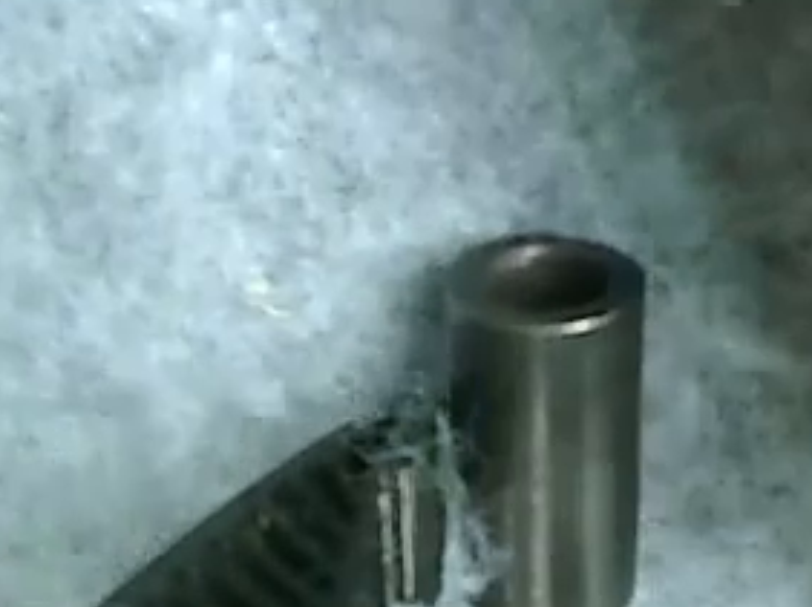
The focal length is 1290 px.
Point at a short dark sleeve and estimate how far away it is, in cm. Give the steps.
Position in the image: (542, 470)
Endpoints: (459, 435), (640, 435)
Size in pixels = 640 - 459 = 181 px
Physical size ≈ 1.6 cm
Depth = focal length × physical size / size in pixels = 1290 × 1.6 / 181 = 11.4 cm
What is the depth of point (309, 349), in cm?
12.5
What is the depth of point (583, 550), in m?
0.114
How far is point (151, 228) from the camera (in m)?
0.119
